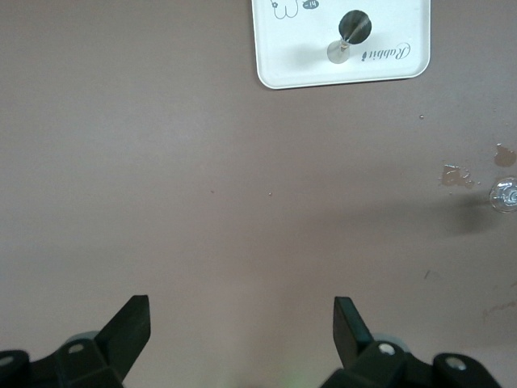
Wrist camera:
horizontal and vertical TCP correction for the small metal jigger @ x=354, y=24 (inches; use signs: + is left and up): -5.6, 11.2
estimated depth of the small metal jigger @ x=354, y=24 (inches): 17.5
